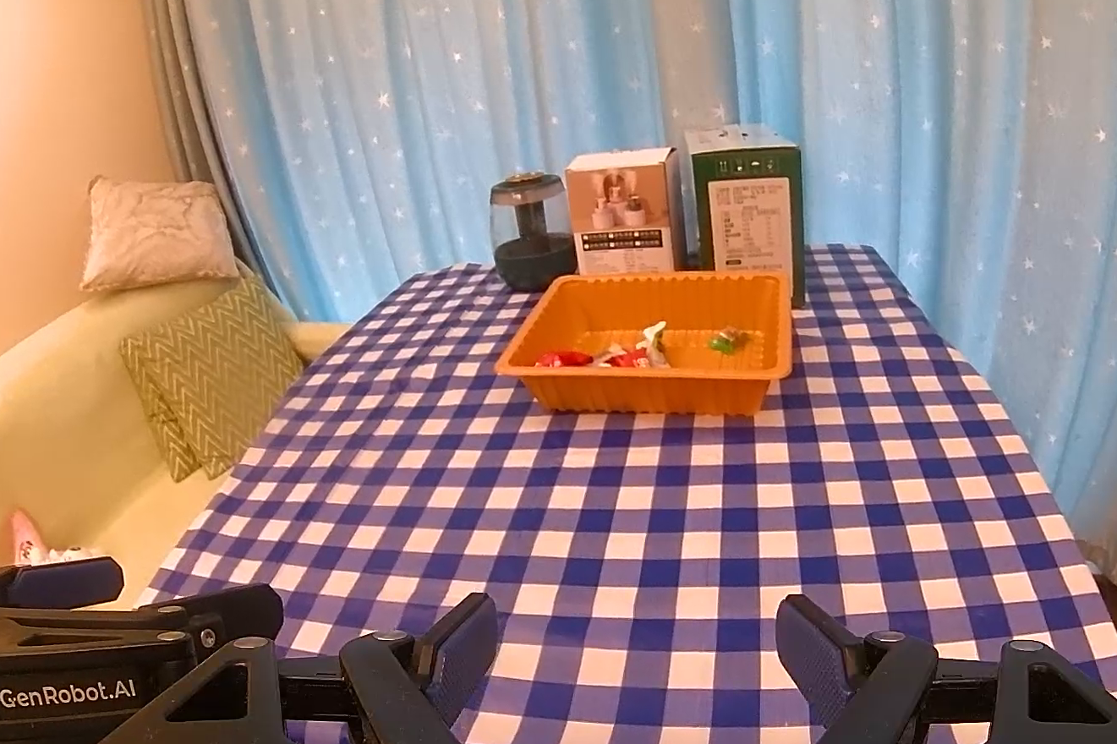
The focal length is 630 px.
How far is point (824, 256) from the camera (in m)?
0.909
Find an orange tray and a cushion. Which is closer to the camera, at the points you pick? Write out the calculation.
Orange tray: at (584, 313), depth ≈ 73.5 cm
Cushion: at (152, 233), depth ≈ 115.9 cm
Compare the depths: 73.5 < 115.9
Closer to the camera: orange tray
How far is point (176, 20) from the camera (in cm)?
103.1
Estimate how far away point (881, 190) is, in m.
0.886
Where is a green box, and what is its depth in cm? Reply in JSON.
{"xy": [744, 168], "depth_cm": 65.8}
